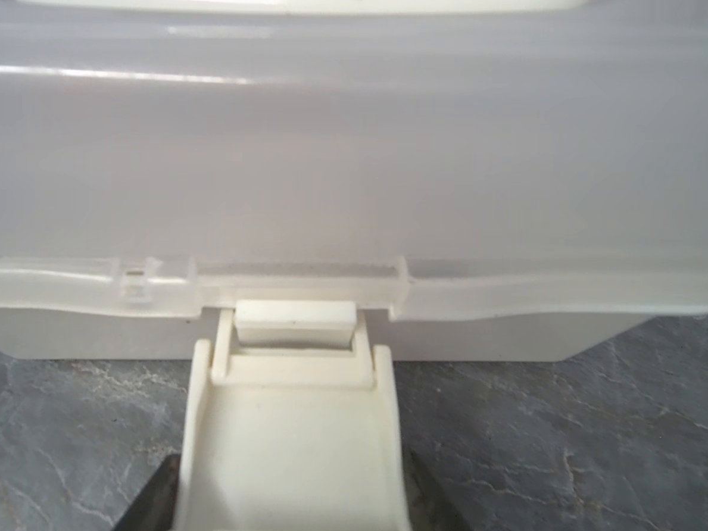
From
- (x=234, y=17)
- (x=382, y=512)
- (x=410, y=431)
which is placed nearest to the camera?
(x=234, y=17)

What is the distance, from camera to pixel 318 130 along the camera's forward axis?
6.5 centimetres

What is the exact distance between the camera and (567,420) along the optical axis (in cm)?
17.7

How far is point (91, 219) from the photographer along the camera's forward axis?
0.068 m

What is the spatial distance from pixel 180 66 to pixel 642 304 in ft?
0.374

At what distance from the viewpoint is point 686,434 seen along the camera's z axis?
183 millimetres

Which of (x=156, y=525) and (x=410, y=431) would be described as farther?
(x=410, y=431)

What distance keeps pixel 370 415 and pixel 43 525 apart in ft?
0.415

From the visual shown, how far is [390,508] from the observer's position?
85 mm

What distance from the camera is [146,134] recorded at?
6.0cm

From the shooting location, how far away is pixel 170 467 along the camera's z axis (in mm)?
84

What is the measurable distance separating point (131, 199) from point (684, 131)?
94 mm

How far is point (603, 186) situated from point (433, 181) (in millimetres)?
30

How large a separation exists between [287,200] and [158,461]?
12.0 centimetres

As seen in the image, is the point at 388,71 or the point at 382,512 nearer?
the point at 388,71

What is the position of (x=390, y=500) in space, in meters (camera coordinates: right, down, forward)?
(0.007, 0.044, 0.085)

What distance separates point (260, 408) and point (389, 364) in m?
0.031

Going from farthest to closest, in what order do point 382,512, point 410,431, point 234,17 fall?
point 410,431 > point 382,512 > point 234,17

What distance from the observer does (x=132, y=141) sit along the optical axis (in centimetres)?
6.0

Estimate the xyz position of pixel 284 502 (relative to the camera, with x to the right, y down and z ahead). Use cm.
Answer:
(-1.5, 4.5, 8.2)

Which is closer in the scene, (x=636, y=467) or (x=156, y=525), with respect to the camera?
(x=156, y=525)

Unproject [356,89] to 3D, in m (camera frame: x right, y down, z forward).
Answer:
(0.000, -0.025, 0.062)

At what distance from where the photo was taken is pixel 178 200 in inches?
2.70
